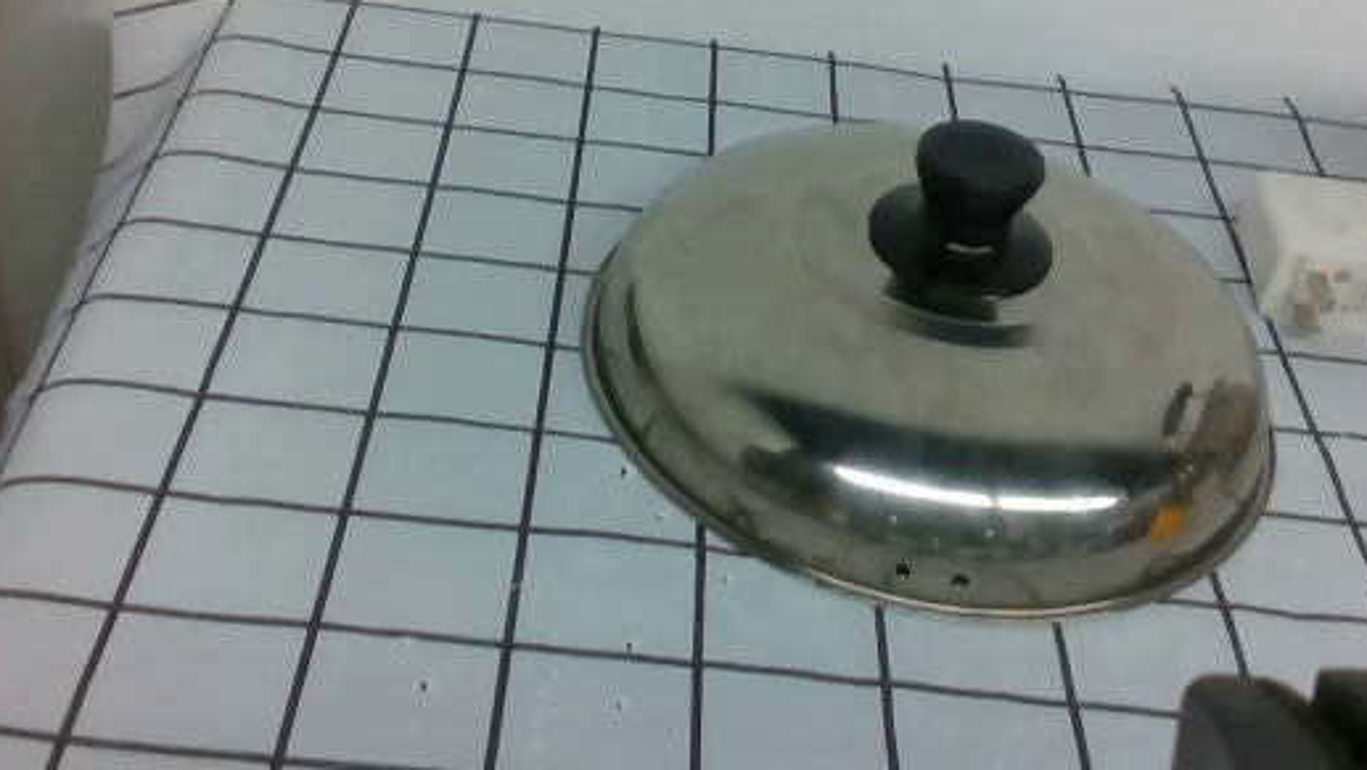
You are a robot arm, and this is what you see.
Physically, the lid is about 21.2 cm in length.
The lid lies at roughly 45.7 cm from the camera.
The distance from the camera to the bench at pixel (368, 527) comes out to 43.9 cm.
